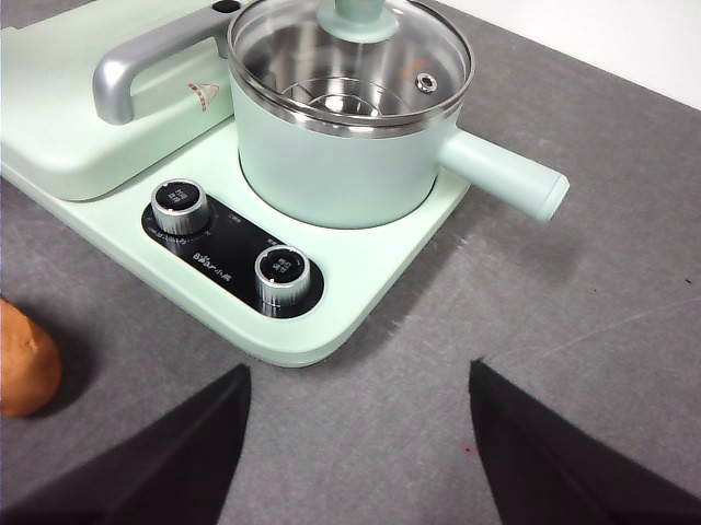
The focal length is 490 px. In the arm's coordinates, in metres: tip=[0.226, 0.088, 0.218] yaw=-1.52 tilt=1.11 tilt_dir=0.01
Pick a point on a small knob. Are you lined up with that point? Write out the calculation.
Small knob: pixel (179, 201)
Going straight down, the gripper lands: below the image
Gap right in the image ~ -0.106 m
Gap up in the image ~ 0.177 m
Image right, in the arm's axes = (cos(yaw), sin(yaw)) = (cos(-1.52), sin(-1.52)) = (0.051, -0.999)
Image up, in the arm's axes = (-sin(yaw), cos(yaw)) = (0.999, 0.051)
Move = gap right * image right + gap up * image up = -0.106 * (0.051, -0.999) + 0.177 * (0.999, 0.051) = (0.171, 0.115) m
New position = tip + move = (0.226, 0.088) + (0.171, 0.115) = (0.397, 0.203) m
Length of the move = sqrt(0.171**2 + 0.115**2) = 0.206 m
Lined up (within 0.02 m)? 0.206 >= 0.02, so no
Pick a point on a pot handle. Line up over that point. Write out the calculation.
Pot handle: pixel (533, 188)
Going straight down, the gripper lands: below the image
Gap right in the image ~ 0.111 m
Gap up in the image ~ 0.174 m
Image right, in the arm's axes = (cos(yaw), sin(yaw)) = (cos(-1.52), sin(-1.52)) = (0.051, -0.999)
Image up, in the arm's axes = (-sin(yaw), cos(yaw)) = (0.999, 0.051)
Move = gap right * image right + gap up * image up = 0.111 * (0.051, -0.999) + 0.174 * (0.999, 0.051) = (0.179, -0.102) m
New position = tip + move = (0.226, 0.088) + (0.179, -0.102) = (0.405, -0.014) m
Length of the move = sqrt(0.179**2 + (-0.102)**2) = 0.206 m
Already lined up (within 0.02 m)? 0.206 >= 0.02, so no
